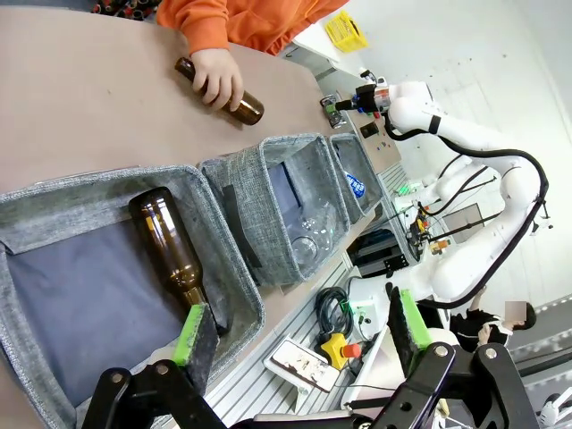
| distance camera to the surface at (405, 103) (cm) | 81.8 |
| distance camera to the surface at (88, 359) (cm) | 26.5 |
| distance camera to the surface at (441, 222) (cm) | 242.6 |
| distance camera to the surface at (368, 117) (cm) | 214.8 |
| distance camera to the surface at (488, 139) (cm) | 74.5 |
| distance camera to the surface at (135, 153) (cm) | 40.4 |
